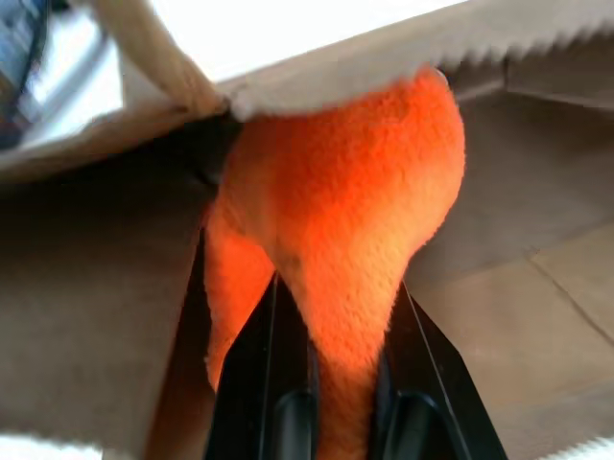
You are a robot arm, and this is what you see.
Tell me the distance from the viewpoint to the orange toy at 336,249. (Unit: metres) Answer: About 0.058 metres.
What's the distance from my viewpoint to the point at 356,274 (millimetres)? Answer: About 58 millimetres.
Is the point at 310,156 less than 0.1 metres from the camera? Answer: Yep.
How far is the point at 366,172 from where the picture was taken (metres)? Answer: About 0.058 metres.
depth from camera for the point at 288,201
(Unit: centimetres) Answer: About 6.2 centimetres.
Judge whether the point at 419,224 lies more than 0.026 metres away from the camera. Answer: Yep.
